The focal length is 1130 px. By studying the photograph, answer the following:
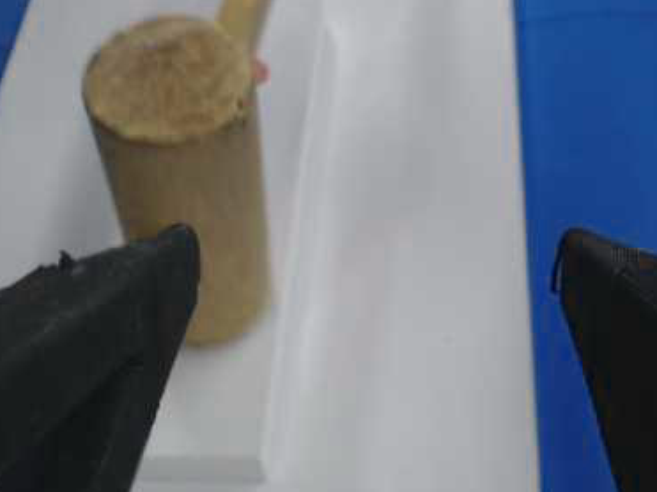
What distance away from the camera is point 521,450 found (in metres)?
0.360

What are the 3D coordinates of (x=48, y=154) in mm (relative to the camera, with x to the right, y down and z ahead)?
(-114, -37, 463)

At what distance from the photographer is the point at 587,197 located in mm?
423

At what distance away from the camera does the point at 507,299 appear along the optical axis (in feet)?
1.297

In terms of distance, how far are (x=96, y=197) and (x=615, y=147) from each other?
205mm

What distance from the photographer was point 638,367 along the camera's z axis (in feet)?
0.418

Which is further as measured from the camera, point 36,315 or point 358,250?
point 358,250

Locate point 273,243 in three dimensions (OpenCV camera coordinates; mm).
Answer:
(-19, -1, 398)

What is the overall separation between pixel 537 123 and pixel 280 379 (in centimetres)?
15.7

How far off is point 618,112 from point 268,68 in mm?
142

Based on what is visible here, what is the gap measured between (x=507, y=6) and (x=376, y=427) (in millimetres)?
214

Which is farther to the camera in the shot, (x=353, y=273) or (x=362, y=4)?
(x=362, y=4)

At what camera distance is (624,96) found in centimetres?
45.4

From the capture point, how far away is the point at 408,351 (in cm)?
38.7

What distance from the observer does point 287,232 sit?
39.9 cm

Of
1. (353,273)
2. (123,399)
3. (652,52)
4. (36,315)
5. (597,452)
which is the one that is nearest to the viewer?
(36,315)

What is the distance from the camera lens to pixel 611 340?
0.138 m

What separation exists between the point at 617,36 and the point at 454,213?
121 millimetres

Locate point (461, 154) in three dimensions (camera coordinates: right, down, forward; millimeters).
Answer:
(52, -36, 440)

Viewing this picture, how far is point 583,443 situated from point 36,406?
0.907 ft

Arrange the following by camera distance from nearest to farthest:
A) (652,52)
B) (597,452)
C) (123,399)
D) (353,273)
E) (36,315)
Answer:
(36,315), (123,399), (597,452), (353,273), (652,52)

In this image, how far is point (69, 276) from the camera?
13.5 cm

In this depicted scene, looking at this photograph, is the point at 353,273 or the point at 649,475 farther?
the point at 353,273
